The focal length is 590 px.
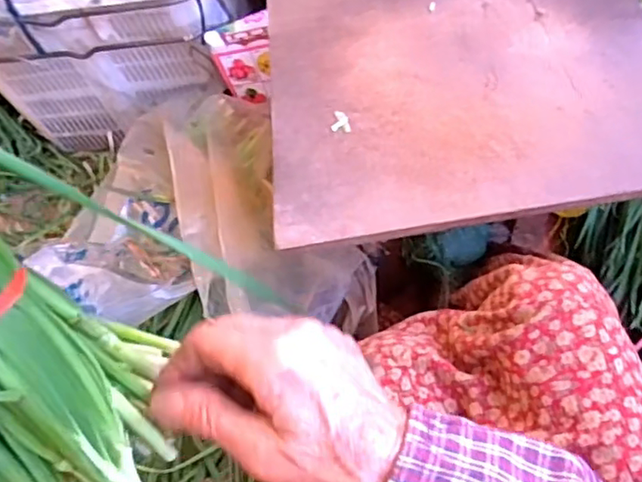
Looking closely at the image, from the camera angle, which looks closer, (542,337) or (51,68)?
(542,337)

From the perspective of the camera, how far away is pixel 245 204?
2.373 ft

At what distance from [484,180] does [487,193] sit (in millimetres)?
17

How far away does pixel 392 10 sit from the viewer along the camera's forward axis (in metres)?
0.711

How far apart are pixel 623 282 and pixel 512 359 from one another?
16.53 inches

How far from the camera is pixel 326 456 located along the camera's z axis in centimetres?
26.4

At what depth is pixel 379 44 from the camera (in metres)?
0.675

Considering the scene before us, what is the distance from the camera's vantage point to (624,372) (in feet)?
1.274

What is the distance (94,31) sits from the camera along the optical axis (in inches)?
37.43

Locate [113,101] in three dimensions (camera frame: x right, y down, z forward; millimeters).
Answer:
(-355, -247, 1086)

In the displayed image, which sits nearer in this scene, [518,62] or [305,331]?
[305,331]

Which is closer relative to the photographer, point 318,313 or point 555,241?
point 318,313

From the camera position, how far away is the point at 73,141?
120.0 cm

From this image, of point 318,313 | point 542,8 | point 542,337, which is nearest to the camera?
point 542,337

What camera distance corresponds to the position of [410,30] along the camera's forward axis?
0.683m

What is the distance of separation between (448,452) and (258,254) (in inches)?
16.97

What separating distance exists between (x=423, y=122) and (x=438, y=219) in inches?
4.95

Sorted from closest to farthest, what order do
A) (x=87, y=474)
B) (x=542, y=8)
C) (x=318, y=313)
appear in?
(x=87, y=474) < (x=318, y=313) < (x=542, y=8)

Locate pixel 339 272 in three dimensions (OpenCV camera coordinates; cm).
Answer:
(2.4, 3.2, 64.4)

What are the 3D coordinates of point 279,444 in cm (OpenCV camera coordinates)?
(-1.6, 8.8, 27.1)

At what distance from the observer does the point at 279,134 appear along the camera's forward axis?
2.036 feet

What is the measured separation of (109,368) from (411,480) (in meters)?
0.150

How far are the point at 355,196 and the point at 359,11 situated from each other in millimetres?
294
